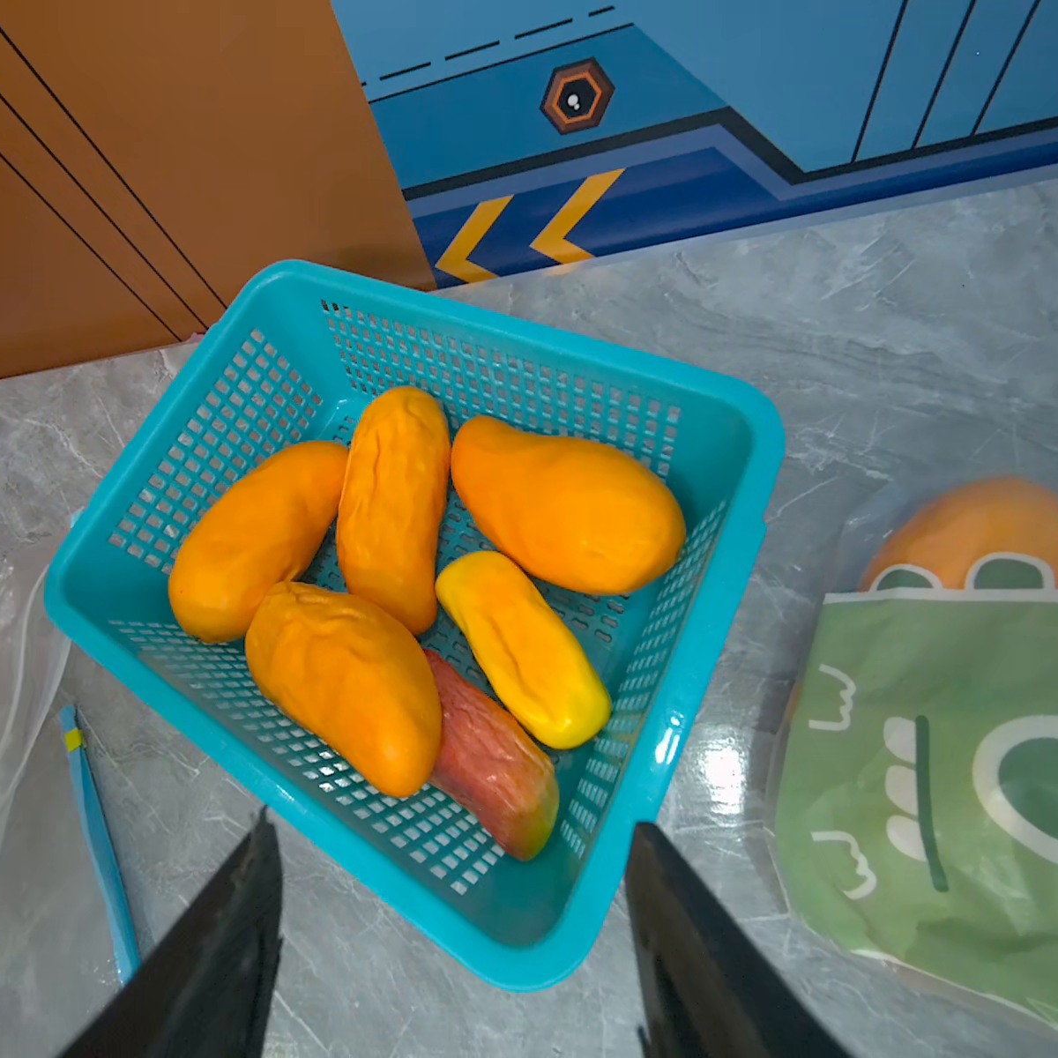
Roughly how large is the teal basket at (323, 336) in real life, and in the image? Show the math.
Physical size ~ 25.9 cm
Edge pixels: (289, 823), (531, 325)
Size in pixels = sqrt((531 - 289)**2 + (823 - 325)**2) = 554 px
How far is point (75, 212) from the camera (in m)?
0.474
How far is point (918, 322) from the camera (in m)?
0.383
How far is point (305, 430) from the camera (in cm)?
46.7
